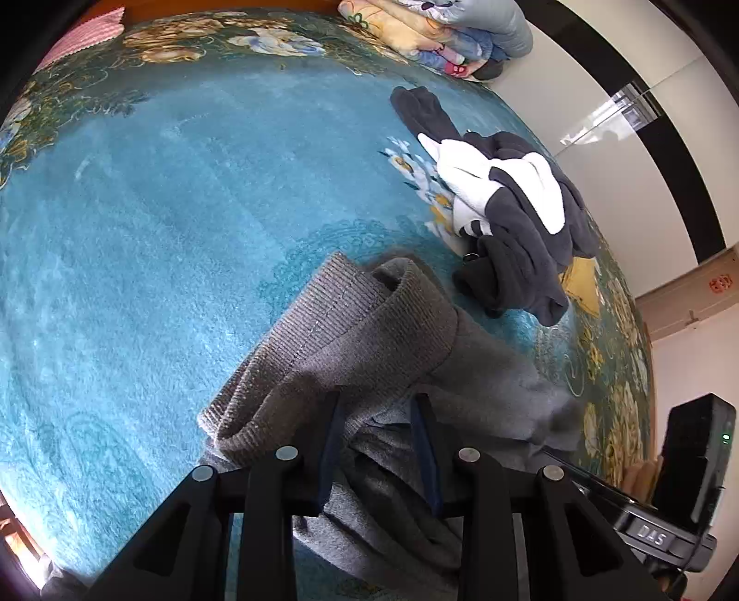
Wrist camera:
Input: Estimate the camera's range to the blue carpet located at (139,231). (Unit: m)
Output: 0.132
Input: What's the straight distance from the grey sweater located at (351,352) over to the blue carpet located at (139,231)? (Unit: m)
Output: 0.163
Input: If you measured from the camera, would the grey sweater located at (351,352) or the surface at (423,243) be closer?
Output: grey sweater located at (351,352)
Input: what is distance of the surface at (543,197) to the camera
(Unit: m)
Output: 0.217
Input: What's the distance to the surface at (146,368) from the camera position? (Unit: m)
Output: 0.115
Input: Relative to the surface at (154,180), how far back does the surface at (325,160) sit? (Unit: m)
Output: 0.092
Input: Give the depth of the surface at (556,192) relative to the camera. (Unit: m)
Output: 0.212
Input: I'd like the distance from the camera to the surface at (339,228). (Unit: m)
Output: 0.215
